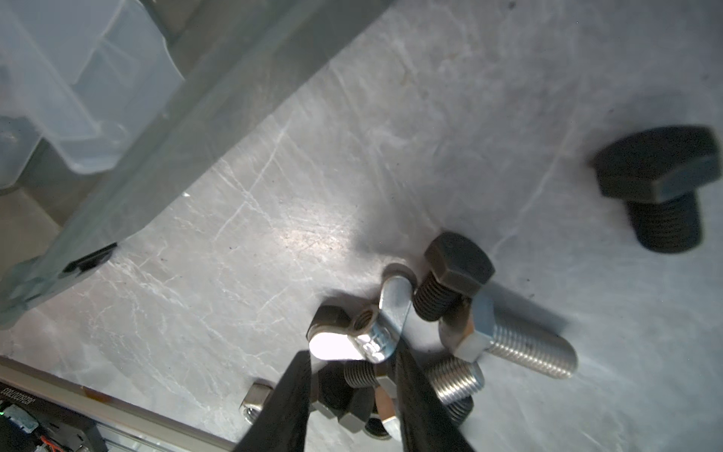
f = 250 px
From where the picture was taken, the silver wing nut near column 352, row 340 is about 4.5 inches away.
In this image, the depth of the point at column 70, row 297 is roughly 7.3 inches.
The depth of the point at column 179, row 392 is 7.8 inches.
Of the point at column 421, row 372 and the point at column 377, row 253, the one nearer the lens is the point at column 421, row 372.
